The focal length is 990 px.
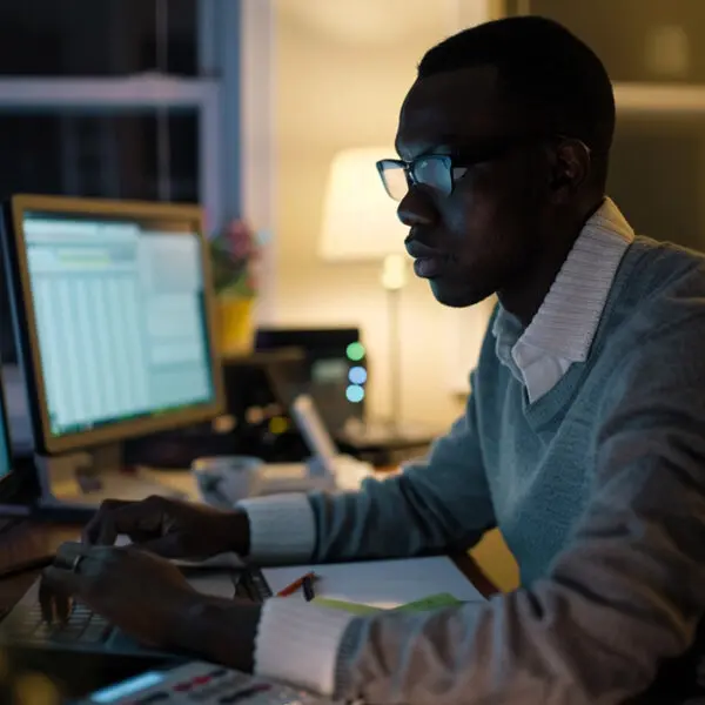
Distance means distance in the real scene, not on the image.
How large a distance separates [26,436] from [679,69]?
6.34 ft

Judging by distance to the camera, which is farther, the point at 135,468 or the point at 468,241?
the point at 135,468

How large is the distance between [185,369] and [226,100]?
1084mm

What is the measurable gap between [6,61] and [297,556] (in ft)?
6.05

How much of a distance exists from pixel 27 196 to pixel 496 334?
0.69m

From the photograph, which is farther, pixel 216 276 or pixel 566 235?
pixel 216 276

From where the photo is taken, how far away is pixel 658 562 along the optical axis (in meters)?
0.77

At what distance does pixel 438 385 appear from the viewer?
254 cm

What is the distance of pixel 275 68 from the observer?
2.39 m

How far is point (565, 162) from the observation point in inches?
40.6

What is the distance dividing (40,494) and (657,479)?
3.36 ft

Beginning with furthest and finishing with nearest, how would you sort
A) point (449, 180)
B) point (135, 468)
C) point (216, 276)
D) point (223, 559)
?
point (216, 276)
point (135, 468)
point (223, 559)
point (449, 180)

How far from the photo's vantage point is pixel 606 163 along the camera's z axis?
1099 mm

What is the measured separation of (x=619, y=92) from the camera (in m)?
2.55

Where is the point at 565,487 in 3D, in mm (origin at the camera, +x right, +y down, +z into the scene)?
(221, 140, 1025)

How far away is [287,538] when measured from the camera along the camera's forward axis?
1.24 metres

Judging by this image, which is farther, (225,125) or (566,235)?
(225,125)

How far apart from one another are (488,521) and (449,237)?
0.46 meters

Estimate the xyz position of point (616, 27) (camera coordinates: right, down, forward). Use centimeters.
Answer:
(69, -85, 257)

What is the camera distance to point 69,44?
8.47 feet

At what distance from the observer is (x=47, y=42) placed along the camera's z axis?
2.58 metres

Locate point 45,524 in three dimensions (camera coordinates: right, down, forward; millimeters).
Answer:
(-447, 250, 1437)

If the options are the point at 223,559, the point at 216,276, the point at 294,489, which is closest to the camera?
the point at 223,559
